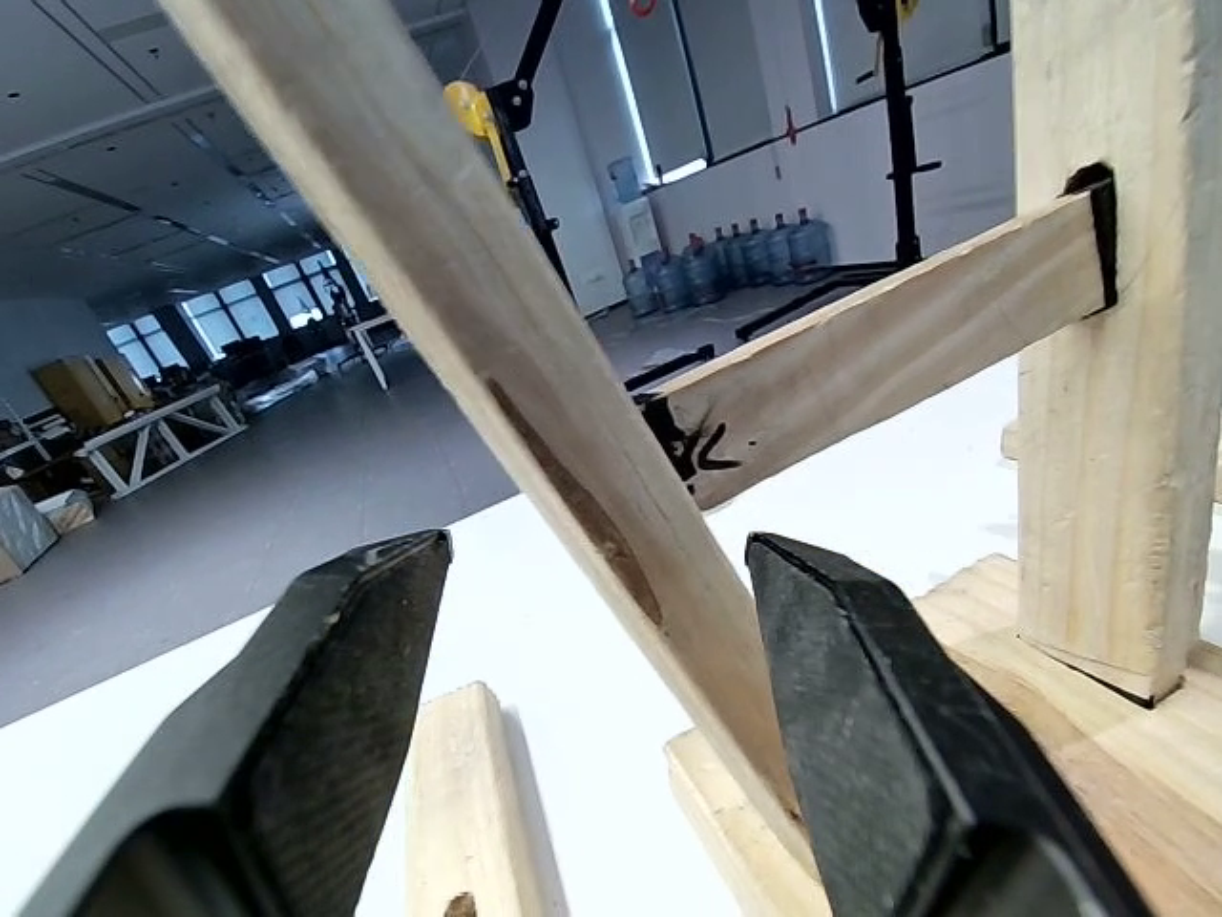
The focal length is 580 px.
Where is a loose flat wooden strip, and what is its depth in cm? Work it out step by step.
Position in the image: (476, 803)
Opposite edges: (407, 803), (520, 799)
Size in pixels = sqrt((520 - 407)^2 + (803 - 799)^2) = 113 px
Actual size: about 4.1 cm
Distance from the camera = focal length * actual size / size in pixels = 580 * 4.1 / 113 = 21.0 cm
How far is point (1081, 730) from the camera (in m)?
0.154
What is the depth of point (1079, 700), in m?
0.161
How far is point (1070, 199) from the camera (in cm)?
12.0
